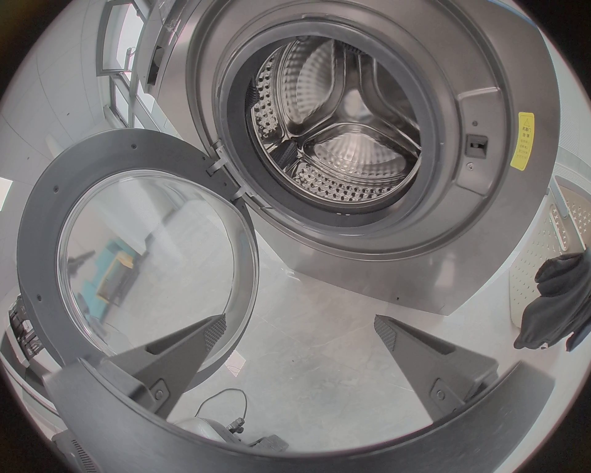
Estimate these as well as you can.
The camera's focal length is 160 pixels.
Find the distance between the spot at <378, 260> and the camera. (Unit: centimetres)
29.2 centimetres
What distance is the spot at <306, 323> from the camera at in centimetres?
51.1 centimetres
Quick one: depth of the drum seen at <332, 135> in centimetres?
42.9 centimetres
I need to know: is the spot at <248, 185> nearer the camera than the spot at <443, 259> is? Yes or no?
no
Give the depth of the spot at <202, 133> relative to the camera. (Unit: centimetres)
25.8 centimetres
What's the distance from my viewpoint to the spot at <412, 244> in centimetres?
21.8 centimetres
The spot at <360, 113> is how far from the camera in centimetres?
33.2 centimetres
